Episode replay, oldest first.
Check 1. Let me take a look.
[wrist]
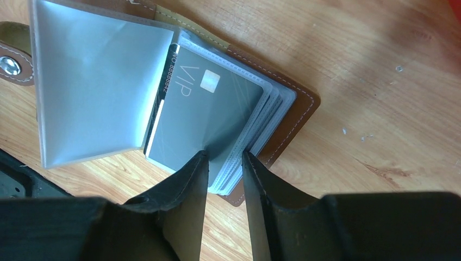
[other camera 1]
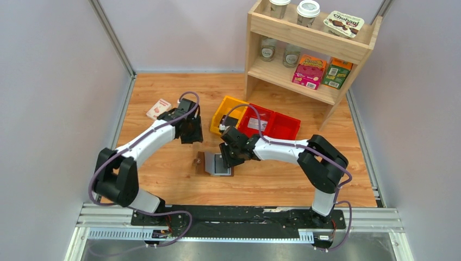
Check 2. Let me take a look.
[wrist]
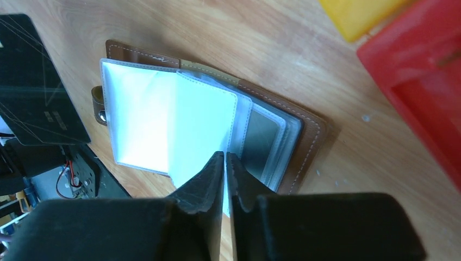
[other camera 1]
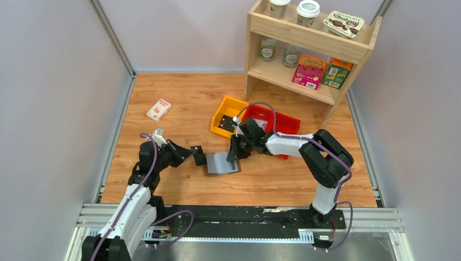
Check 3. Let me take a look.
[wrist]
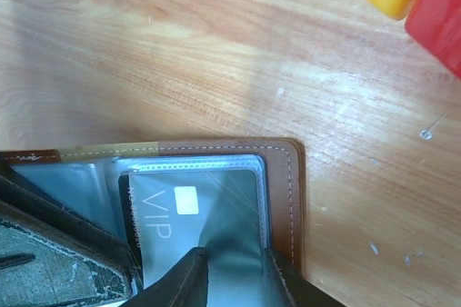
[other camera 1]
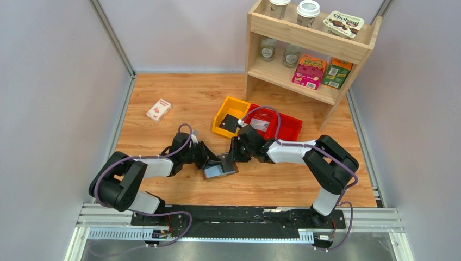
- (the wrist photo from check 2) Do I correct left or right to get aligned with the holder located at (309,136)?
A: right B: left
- A
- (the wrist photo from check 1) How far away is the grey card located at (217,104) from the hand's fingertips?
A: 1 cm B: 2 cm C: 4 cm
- C
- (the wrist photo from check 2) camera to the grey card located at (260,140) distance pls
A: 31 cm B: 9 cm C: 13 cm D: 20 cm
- C
